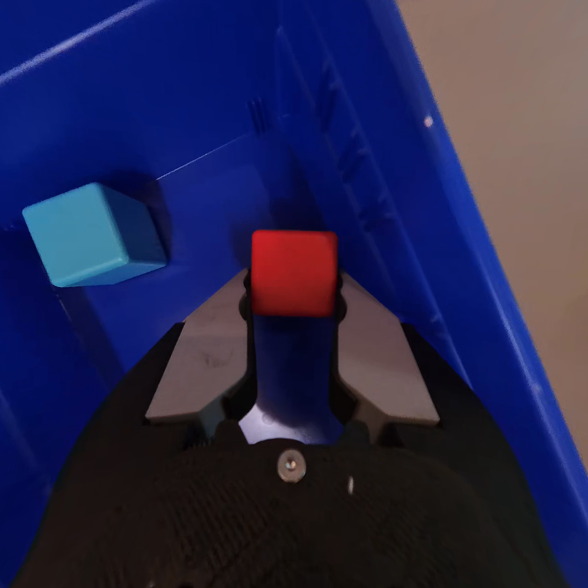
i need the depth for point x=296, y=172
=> 15.5 cm
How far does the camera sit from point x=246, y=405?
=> 7.6 cm
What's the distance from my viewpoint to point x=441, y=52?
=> 15.1 cm
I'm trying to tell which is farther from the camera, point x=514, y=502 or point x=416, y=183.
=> Point x=416, y=183
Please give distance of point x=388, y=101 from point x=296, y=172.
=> 9.6 cm
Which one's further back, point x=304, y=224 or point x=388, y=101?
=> Point x=304, y=224
